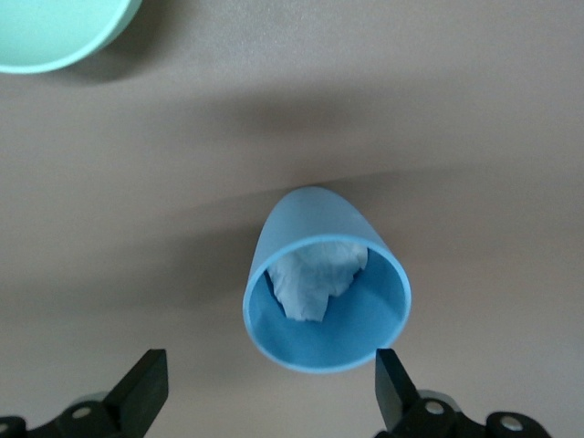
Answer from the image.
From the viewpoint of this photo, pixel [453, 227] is 28 centimeters away.
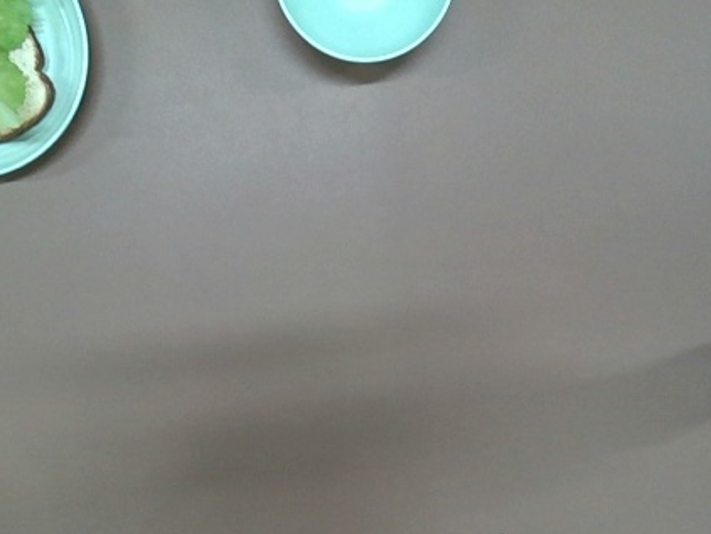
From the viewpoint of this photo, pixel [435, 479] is 60 centimeters away.
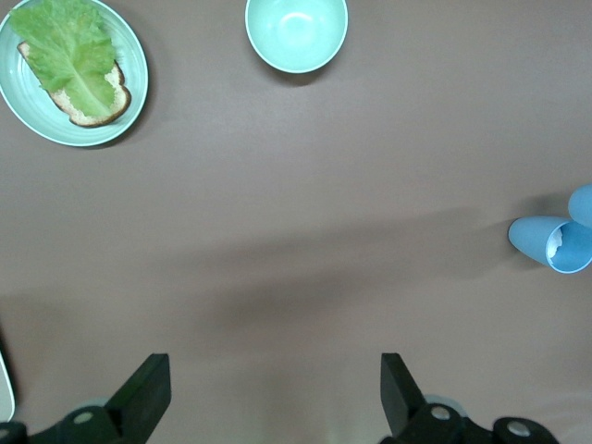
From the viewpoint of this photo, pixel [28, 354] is 58 centimeters away.
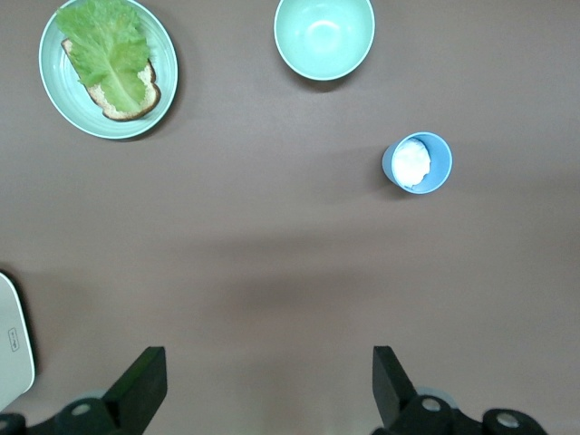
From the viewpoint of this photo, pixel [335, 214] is 57 centimeters away.
